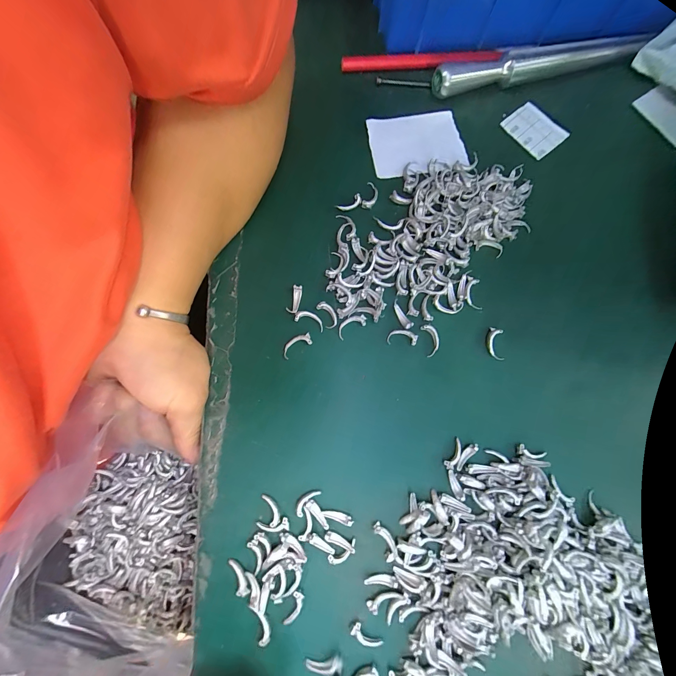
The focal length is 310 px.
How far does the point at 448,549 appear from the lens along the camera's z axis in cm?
19.3

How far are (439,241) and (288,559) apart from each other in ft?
0.78

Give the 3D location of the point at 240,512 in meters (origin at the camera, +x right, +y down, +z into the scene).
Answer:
(-0.062, 0.112, 0.199)

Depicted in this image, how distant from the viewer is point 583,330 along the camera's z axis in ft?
0.79

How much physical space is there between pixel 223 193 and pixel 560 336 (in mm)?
264

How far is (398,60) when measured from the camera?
0.26 meters

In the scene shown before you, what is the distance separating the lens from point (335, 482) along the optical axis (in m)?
0.20

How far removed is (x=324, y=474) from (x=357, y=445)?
1.14 inches

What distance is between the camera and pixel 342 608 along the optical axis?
0.623ft

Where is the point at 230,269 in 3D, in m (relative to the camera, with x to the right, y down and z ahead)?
(-0.079, -0.050, 0.229)

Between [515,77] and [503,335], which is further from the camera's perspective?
[515,77]

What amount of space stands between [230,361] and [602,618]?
0.28 metres

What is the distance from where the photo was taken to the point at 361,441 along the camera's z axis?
8.37 inches

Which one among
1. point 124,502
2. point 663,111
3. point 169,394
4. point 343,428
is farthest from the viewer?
point 663,111

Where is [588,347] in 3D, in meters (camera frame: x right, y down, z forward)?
(0.192, 0.007, 0.239)

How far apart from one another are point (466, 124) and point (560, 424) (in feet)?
0.83

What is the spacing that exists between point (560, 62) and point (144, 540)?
1.650ft

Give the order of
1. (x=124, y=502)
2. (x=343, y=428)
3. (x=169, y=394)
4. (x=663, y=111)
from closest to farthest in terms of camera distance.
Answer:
1. (x=169, y=394)
2. (x=343, y=428)
3. (x=124, y=502)
4. (x=663, y=111)

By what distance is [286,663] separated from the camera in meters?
0.18

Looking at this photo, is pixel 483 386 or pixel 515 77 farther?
pixel 515 77

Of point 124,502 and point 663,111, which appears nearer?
point 124,502

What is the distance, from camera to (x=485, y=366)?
0.732 feet

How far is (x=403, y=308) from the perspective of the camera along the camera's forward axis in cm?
22.6
